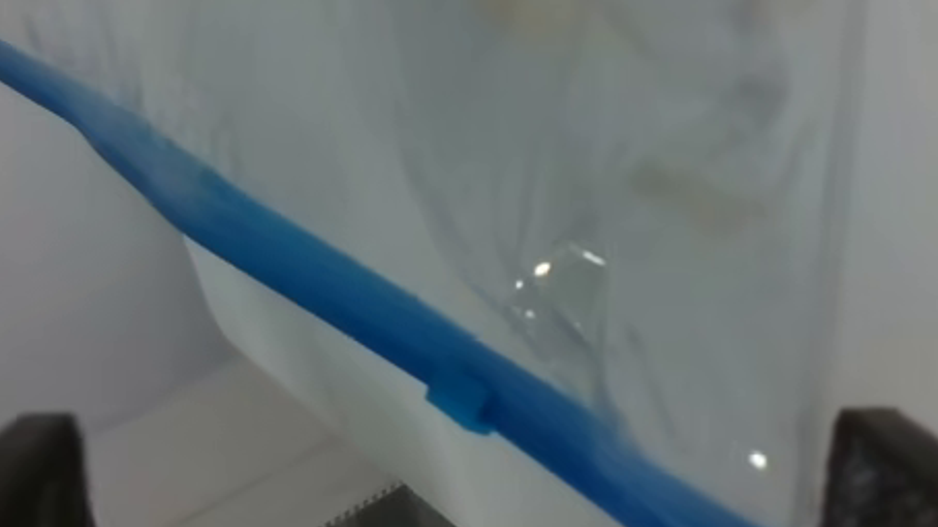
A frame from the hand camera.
To line the gripper up with the bag at x=579, y=29, it needs to move 4 cm right.
The distance between the lens and the bag at x=579, y=29 is 31 cm.
